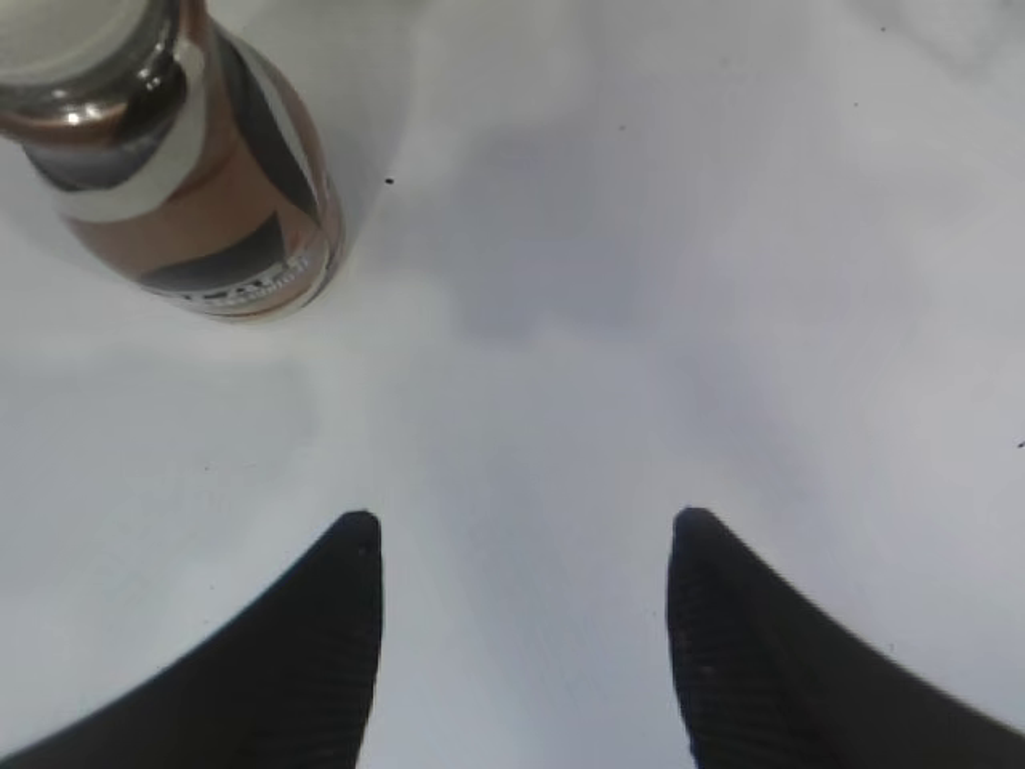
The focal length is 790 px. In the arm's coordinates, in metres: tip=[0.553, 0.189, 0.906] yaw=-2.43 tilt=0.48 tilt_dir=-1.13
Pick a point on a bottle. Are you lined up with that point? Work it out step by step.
Bottle: at (172, 144)
Spot straight below the gripper: (464, 495)
Gap right in the picture ≈ -0.056 m
Gap up in the picture ≈ 0.065 m
Picture right, in the arm's axes = (cos(yaw), sin(yaw)) = (cos(-2.43), sin(-2.43)) = (-0.757, -0.653)
Picture up, in the arm's axes = (-sin(yaw), cos(yaw)) = (0.653, -0.757)
Move = gap right × picture right + gap up × picture up = -0.056 × (-0.757, -0.653) + 0.065 × (0.653, -0.757) = (0.085, -0.013) m
New position = tip + move = (0.553, 0.189) + (0.085, -0.013) = (0.638, 0.176) m
Distance to move = √(0.085² + (-0.013)²) = 0.086 m
Lined up (within 0.02 m)? 0.086 ≥ 0.02, so no
